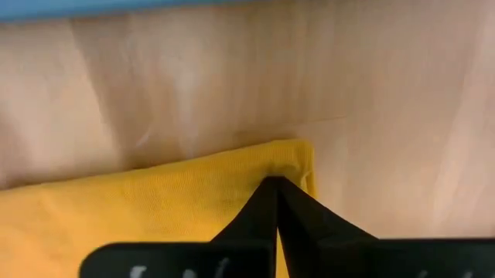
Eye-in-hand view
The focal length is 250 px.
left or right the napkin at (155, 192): left
